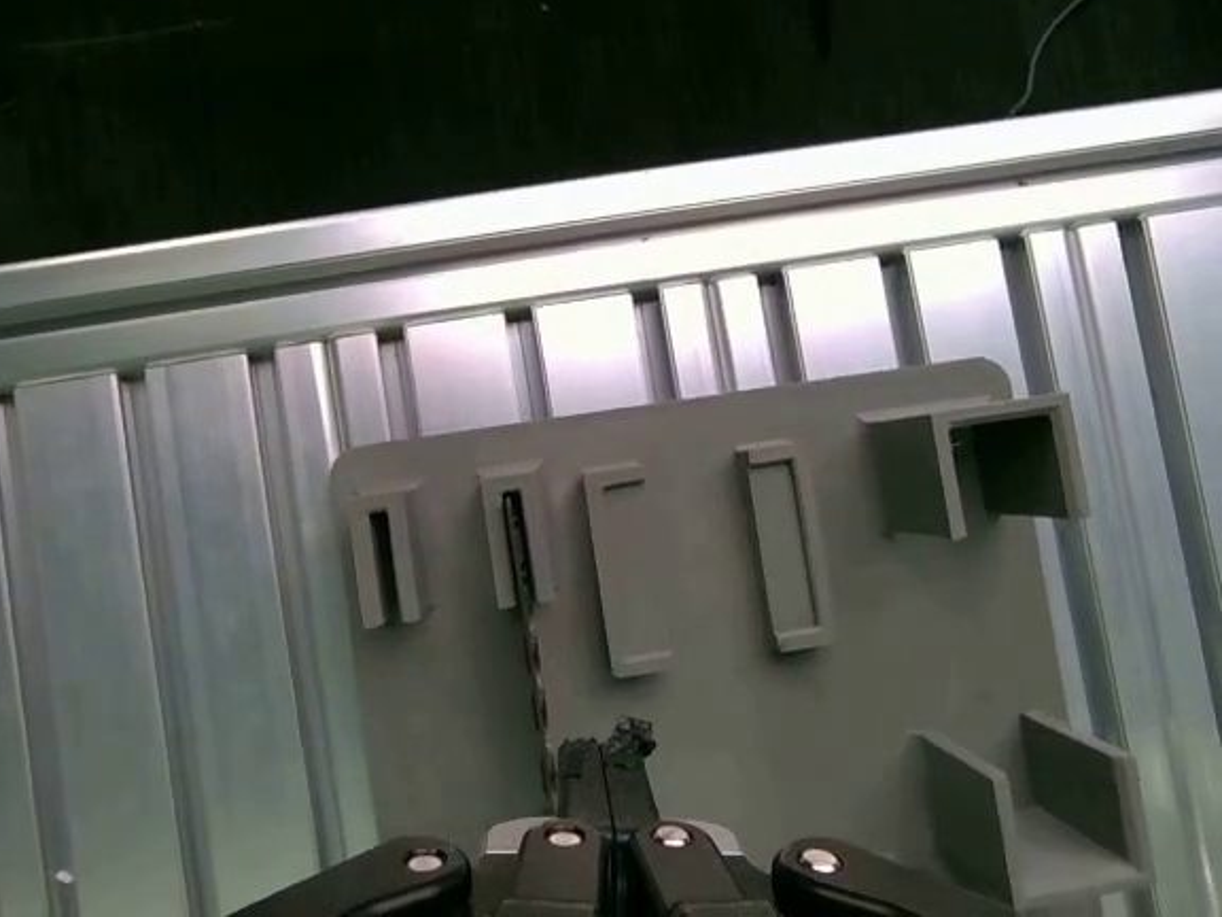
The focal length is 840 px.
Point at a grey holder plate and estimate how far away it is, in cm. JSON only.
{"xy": [843, 673], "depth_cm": 24.8}
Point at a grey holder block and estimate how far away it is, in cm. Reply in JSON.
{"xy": [1013, 444], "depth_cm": 23.5}
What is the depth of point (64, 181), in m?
1.031
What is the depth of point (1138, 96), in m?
1.107
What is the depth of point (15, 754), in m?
0.244
